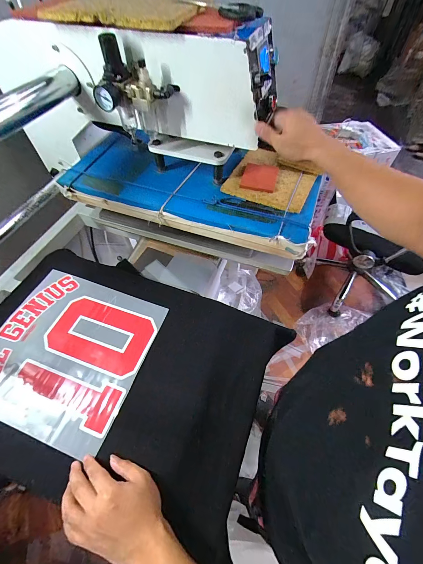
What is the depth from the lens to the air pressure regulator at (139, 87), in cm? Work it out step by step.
Opposite edges: (99, 34), (173, 95)
Real size across the line of sight ≈ 18.0 cm
Size in pixels = √((173 - 99)² + (95 - 34)²) = 96 px
Focal length ≈ 250 px
Distance = focal length × real size / size in pixels = 250 × 18.0 / 96 = 46.9 cm
